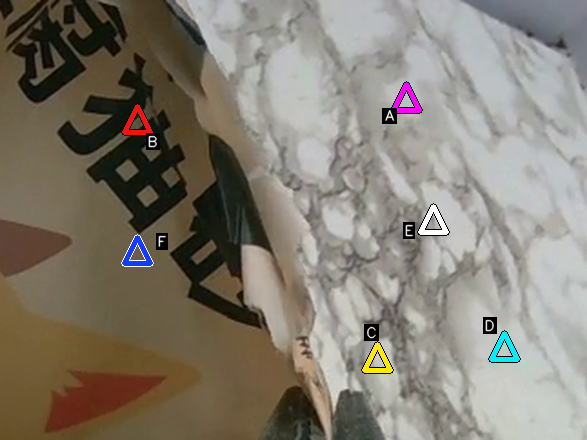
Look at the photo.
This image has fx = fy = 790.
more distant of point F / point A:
Point A
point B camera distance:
0.165 m
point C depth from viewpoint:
0.396 m
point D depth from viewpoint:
0.458 m
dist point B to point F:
0.026 m
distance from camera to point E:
0.494 m
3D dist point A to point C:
0.228 m
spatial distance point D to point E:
0.092 m
